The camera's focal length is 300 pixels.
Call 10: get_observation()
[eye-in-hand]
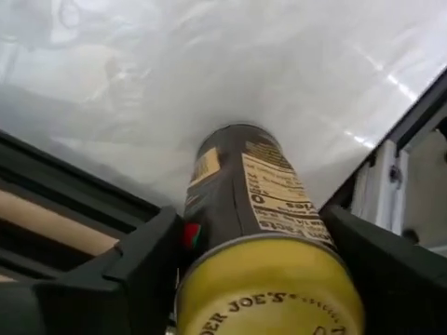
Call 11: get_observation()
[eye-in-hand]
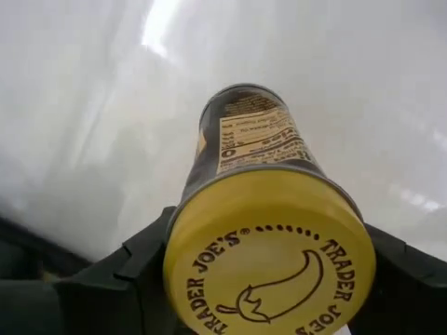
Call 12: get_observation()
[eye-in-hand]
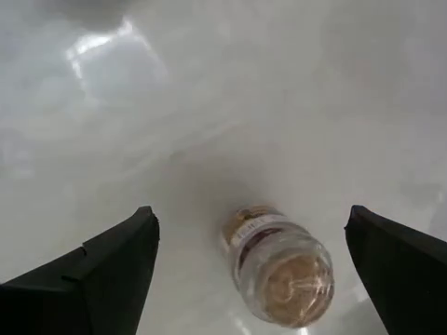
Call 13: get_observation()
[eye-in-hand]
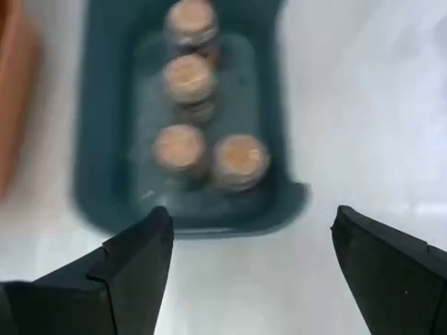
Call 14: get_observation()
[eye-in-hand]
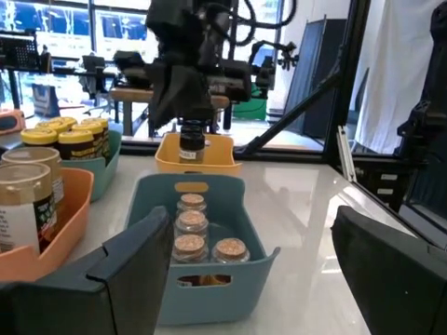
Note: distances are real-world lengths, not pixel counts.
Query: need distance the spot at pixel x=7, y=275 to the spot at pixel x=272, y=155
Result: approx. 589 millimetres
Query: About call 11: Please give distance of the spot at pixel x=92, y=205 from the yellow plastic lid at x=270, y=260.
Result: approx. 228 millimetres
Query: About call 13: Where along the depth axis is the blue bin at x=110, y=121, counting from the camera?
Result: approx. 212 millimetres
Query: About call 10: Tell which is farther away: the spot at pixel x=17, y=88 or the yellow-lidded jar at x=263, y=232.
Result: the spot at pixel x=17, y=88
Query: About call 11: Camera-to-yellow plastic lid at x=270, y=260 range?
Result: approx. 64 millimetres
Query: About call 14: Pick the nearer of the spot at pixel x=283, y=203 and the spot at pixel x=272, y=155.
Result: the spot at pixel x=283, y=203
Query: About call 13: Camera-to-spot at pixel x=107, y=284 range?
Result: approx. 58 millimetres
